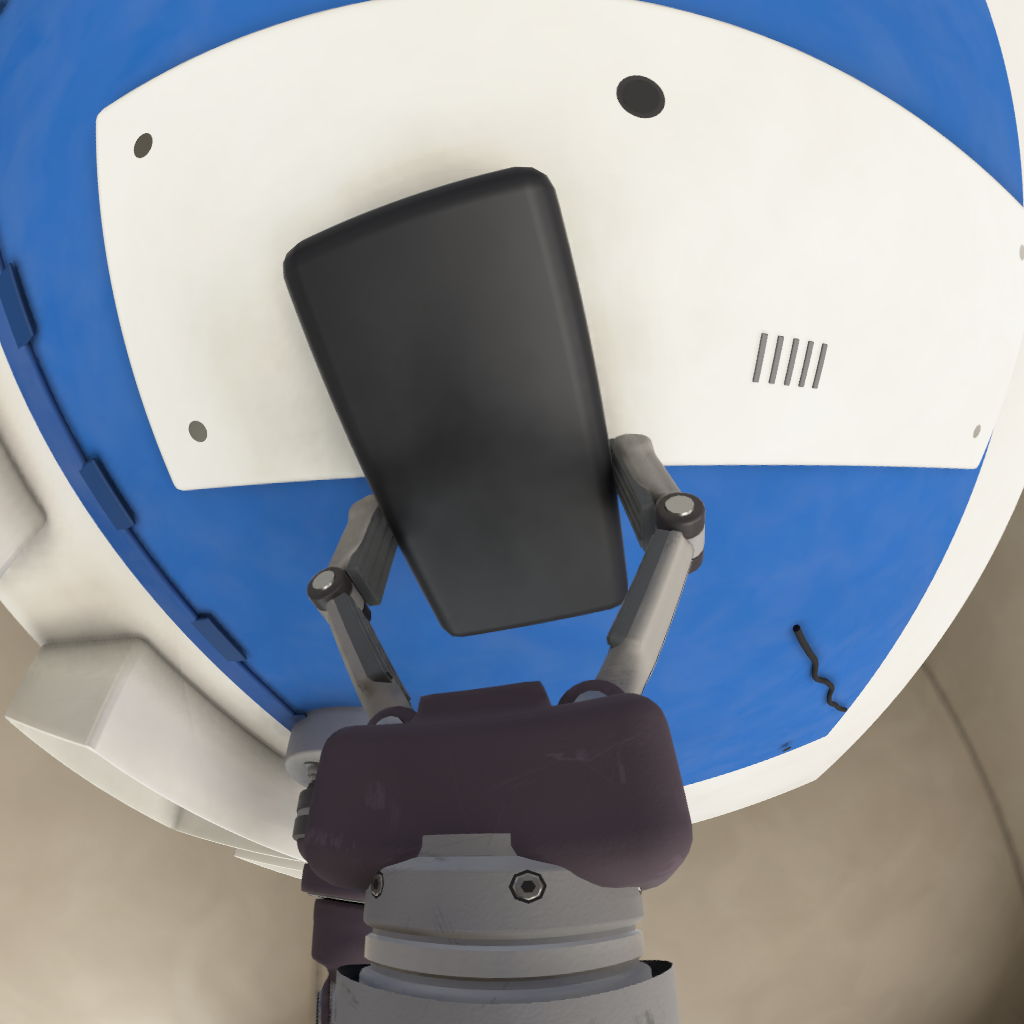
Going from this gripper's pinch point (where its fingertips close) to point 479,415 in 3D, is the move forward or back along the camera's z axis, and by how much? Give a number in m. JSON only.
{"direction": "back", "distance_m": 0.023}

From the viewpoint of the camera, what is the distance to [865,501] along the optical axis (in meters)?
0.199

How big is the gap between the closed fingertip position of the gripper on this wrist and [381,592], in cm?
4.3

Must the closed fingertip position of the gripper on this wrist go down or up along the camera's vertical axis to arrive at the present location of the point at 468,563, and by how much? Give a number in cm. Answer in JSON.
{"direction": "down", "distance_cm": 1.9}

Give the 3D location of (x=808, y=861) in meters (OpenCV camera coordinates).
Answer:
(1.256, 1.481, 1.121)

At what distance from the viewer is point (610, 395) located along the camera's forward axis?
14.9 centimetres

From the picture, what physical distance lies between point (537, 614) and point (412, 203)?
127mm

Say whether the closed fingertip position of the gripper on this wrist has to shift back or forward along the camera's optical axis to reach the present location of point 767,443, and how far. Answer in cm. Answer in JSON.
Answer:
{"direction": "forward", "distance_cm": 3.3}

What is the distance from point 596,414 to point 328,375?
0.226 feet

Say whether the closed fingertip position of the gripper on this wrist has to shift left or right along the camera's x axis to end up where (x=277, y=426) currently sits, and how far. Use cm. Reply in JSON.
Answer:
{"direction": "left", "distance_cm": 8.5}

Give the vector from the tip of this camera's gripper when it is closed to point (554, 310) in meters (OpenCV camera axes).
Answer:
(0.014, -0.042, -0.037)

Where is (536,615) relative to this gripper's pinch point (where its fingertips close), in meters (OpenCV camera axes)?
(0.012, 0.039, 0.017)

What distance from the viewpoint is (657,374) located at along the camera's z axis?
14.5cm

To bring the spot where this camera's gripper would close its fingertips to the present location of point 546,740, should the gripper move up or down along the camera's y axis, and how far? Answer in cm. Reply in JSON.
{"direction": "down", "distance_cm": 3.3}

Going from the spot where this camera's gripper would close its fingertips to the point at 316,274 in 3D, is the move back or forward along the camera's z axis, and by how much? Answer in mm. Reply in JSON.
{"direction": "back", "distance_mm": 45}

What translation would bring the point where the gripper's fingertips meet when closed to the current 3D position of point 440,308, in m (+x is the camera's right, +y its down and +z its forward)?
(-0.012, -0.043, -0.038)

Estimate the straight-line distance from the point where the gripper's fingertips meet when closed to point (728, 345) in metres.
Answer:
0.101

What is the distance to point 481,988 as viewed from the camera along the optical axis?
0.084ft

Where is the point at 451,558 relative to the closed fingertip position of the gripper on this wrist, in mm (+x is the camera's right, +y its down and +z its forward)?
(-14, 17, 2)

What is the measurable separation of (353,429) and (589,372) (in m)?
0.062
